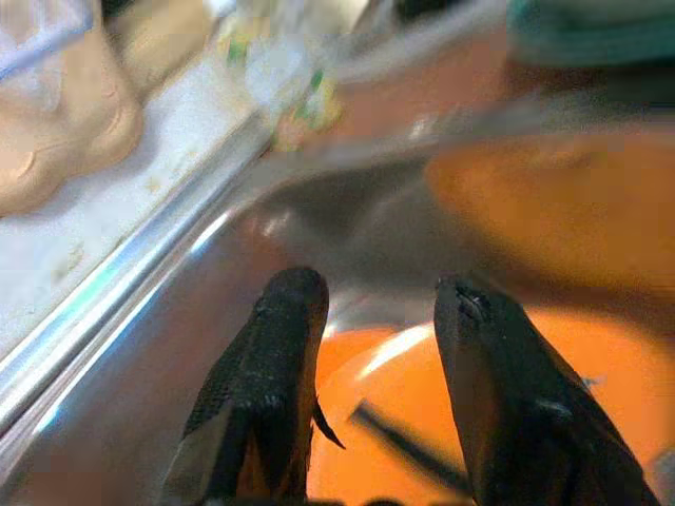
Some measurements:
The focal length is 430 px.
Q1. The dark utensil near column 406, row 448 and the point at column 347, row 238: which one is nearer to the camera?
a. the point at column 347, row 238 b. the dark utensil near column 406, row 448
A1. b

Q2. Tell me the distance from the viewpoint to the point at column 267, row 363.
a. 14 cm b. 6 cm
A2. b

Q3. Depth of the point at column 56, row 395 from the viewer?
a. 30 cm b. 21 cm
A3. a

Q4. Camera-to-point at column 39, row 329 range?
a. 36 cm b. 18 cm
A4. a

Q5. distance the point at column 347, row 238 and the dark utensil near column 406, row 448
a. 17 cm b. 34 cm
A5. a

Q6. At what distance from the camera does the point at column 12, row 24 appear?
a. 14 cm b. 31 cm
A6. b

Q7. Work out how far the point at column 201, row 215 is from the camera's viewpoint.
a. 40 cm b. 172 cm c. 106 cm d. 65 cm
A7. a

